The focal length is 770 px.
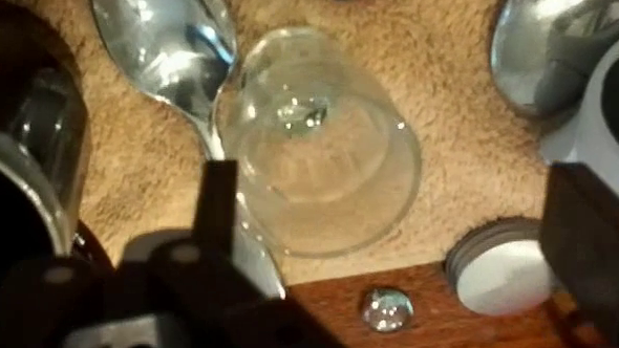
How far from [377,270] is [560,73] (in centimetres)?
9.9

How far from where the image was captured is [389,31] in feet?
0.794

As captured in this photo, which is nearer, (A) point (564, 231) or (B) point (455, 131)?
(A) point (564, 231)

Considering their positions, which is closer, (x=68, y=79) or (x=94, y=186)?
(x=68, y=79)

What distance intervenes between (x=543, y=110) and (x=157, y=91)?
13.0 centimetres

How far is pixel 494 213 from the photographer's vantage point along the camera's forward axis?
0.289 metres

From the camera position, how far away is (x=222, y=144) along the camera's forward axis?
0.832 ft

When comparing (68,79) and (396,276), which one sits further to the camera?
(396,276)

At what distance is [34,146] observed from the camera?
0.553ft

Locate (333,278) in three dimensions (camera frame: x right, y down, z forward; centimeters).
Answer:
(0.9, 4.0, 30.0)

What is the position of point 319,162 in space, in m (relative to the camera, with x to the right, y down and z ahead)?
(0.003, -0.004, 0.242)

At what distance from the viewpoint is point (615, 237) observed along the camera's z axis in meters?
0.139

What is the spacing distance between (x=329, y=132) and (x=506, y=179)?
3.03 inches

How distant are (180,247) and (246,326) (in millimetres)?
28

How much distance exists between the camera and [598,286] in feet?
0.480

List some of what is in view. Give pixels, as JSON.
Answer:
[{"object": "clear glass", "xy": [320, 159]}]

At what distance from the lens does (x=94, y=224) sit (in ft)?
0.881

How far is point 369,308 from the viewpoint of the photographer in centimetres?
31.1
